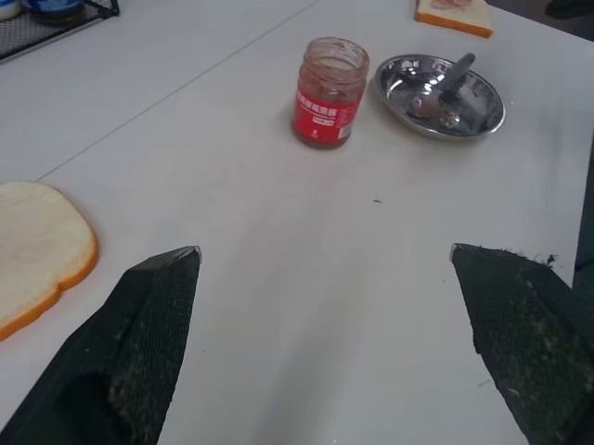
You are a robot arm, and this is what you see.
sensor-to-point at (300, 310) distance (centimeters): 23.3
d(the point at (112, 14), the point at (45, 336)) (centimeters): 38.4
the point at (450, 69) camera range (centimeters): 40.5
